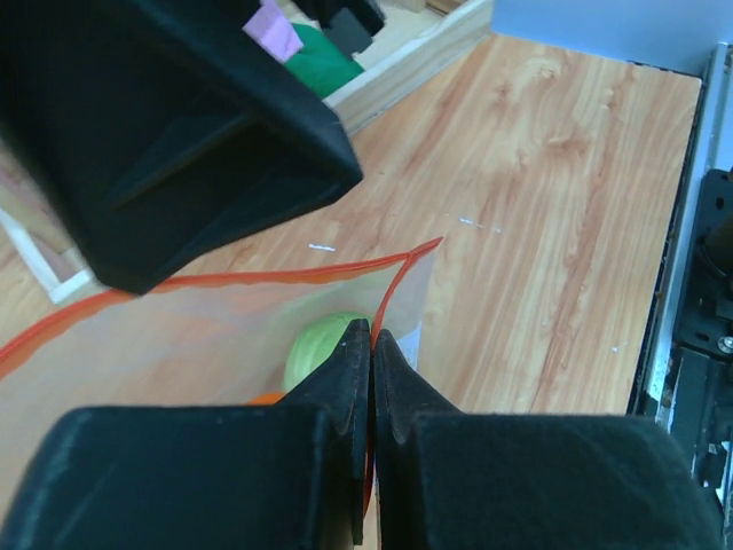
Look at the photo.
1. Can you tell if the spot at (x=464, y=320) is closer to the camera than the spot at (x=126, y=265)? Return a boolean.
false
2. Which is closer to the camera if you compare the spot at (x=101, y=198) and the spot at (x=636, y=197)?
spot at (x=101, y=198)
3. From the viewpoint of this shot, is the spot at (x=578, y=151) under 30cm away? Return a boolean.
false
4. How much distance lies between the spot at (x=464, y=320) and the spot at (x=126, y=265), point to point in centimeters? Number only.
31.9
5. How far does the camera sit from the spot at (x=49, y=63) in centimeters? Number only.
6.8
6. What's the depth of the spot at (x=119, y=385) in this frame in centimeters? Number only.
39.0
